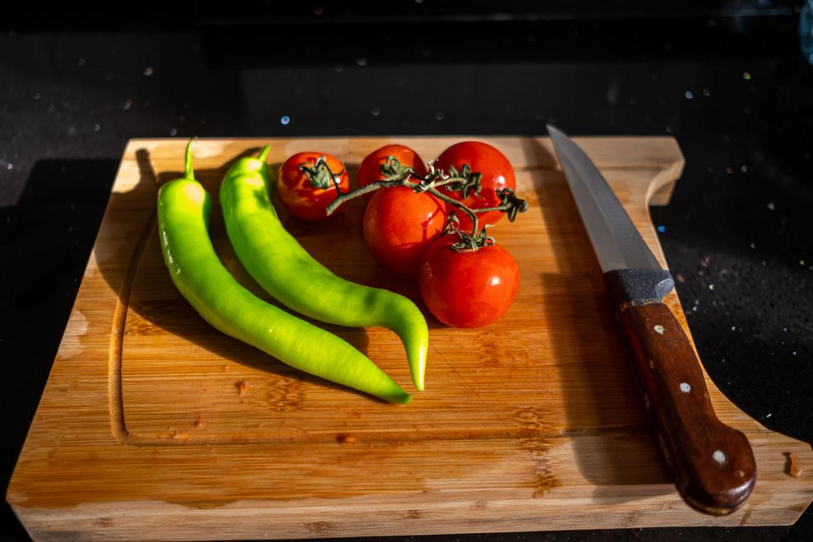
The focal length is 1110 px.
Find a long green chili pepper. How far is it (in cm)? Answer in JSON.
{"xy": [245, 305], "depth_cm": 50.8}
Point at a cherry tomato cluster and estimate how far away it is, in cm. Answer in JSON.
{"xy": [423, 222], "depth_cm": 52.1}
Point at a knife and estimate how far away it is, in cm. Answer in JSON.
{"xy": [658, 349], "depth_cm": 49.2}
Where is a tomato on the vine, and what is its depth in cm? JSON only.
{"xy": [467, 283], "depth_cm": 49.8}
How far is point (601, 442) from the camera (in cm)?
48.7
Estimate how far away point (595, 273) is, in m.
0.558
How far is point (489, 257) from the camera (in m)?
0.502
